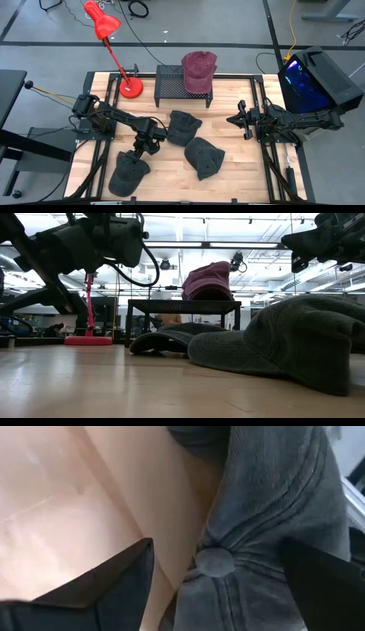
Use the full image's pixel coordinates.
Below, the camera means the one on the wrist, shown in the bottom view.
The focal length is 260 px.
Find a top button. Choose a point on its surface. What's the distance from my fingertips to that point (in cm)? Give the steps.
Where the fingertips would meet: at (221, 552), depth ~ 11.0 cm
Top button: at (215, 562), depth ~ 10.4 cm
Forward = object depth - fingertip depth = 10.4 - 11.0 = -0.6 cm
Right of the fingertips ~ -0.3 cm
Down from the fingertips ~ 0.4 cm
Straight-line distance = sqrt(forward**2 + right**2 + down**2) = sqrt((-0.6)**2 + (-0.3)**2 + 0.4**2) = 0.8 cm
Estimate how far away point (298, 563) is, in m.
0.092
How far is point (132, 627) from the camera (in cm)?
8.1
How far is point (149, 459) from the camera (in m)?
0.154
